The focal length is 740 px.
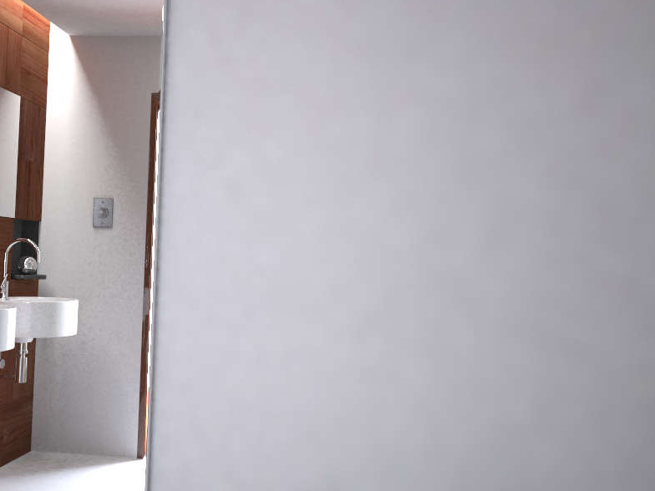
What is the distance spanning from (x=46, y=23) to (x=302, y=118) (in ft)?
1.85

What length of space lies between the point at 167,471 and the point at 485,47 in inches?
41.1

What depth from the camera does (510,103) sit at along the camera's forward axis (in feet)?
4.72

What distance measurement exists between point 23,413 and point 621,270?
1201mm

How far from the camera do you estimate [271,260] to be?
147cm

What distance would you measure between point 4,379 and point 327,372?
2.15ft

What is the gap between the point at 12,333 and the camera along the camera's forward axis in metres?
1.48

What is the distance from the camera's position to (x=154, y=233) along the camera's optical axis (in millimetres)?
1463

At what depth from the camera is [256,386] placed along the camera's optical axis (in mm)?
1461

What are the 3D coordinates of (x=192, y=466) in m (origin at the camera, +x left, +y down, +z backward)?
(0.27, 0.44, -1.47)

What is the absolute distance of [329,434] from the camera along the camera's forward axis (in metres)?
1.45

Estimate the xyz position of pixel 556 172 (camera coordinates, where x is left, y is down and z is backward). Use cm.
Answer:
(-44, -14, -143)

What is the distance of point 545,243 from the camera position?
143cm

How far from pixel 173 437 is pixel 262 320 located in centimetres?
29

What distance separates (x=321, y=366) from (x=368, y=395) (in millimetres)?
105

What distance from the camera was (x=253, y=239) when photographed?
1470 mm

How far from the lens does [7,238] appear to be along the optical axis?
4.87ft

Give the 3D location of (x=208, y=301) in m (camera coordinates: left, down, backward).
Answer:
(0.24, 0.11, -1.47)
